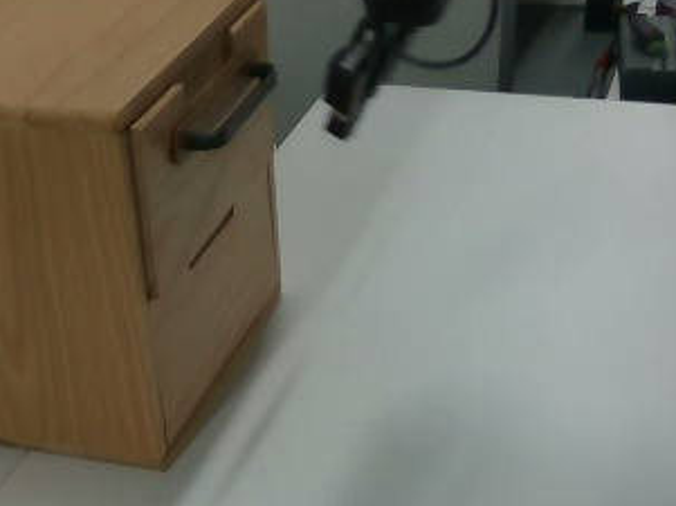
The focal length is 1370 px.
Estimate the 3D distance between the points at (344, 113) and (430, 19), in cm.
11.3
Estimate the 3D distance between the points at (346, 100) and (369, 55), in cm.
4.4
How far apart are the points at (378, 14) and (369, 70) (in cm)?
6.5
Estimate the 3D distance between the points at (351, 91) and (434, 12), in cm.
8.6
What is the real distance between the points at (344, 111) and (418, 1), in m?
0.124
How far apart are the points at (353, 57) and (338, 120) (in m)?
0.086
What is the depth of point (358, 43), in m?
1.053
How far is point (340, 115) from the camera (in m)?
1.128
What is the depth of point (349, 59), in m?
1.050
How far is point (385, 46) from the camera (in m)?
1.072
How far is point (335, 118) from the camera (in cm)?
113.1
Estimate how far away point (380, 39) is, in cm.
105.1
